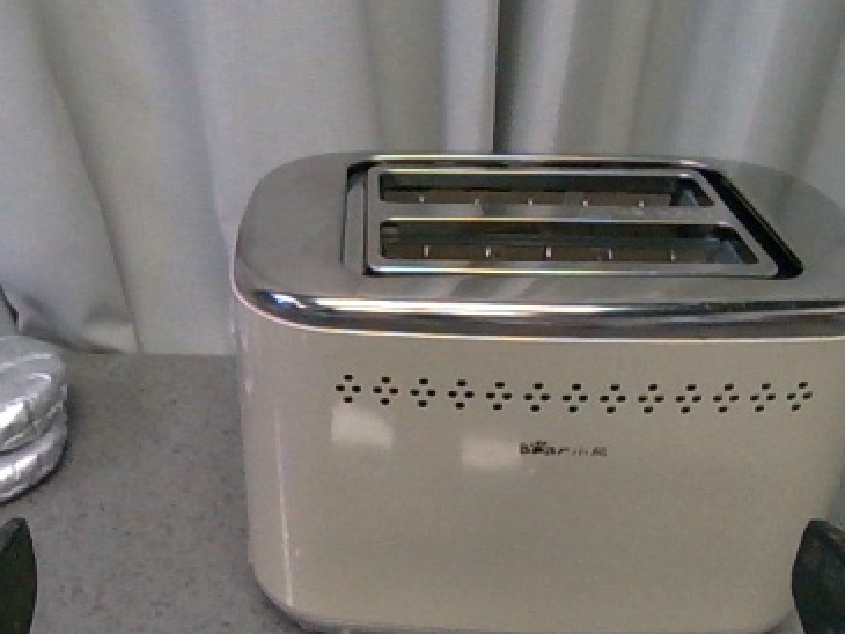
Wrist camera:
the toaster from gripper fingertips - 23.6 cm.
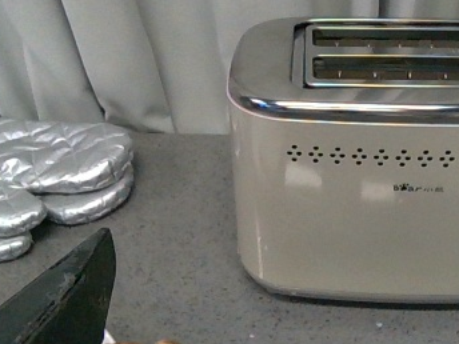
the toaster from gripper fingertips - 23.7 cm.
